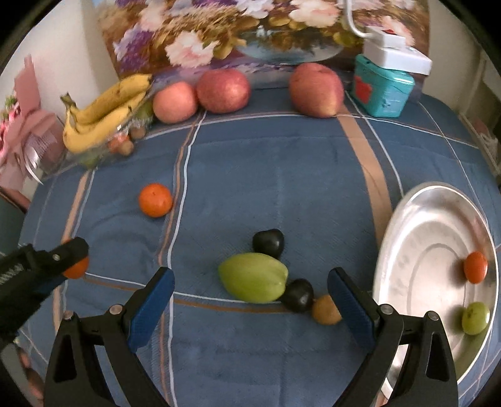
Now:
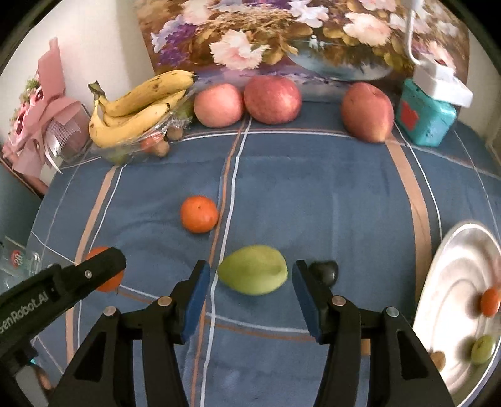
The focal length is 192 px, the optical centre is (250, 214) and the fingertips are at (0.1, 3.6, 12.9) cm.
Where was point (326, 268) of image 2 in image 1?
[270, 238]
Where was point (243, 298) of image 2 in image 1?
[197, 273]
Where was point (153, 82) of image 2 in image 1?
[116, 88]
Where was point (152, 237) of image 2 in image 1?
[119, 227]
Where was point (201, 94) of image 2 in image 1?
[158, 94]
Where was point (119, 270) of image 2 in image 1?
[83, 255]
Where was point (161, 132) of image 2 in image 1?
[123, 132]
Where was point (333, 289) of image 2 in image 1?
[281, 258]
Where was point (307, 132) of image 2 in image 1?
[256, 116]
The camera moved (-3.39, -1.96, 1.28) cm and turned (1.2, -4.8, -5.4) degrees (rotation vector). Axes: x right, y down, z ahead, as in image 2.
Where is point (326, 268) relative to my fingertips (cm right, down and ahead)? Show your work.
In image 1: (270, 238)
Lens distortion: too large to triangulate
Estimated depth: about 13.7 cm
Right of the camera: about 6.0 cm
Down from the camera: about 4.2 cm
From the fingertips = (right, down, depth) - fingertips = (6.0, 4.2, 13.7) - (0.1, 3.6, 12.9) = (5.9, 0.6, 0.8) cm
Between the fingers? no
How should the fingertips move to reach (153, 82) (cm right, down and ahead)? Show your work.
In image 1: (116, 88)
Lens distortion: too large to triangulate
Estimated depth: about 19.3 cm
Right of the camera: about -13.3 cm
Down from the camera: about -18.2 cm
From the fingertips = (right, down, depth) - fingertips = (-13.3, -18.2, 19.3) - (0.1, 3.6, 12.9) = (-13.4, -21.8, 6.4) cm
Between the fingers? no
